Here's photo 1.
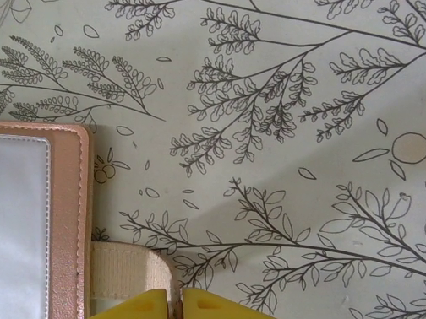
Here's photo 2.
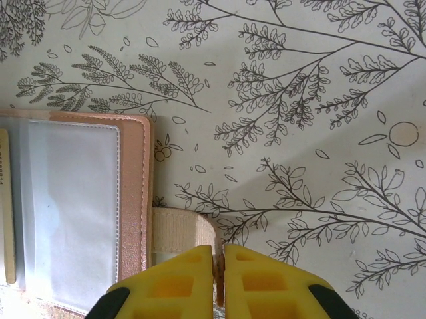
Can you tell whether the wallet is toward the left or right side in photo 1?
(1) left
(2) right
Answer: 1
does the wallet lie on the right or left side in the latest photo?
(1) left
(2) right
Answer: 1
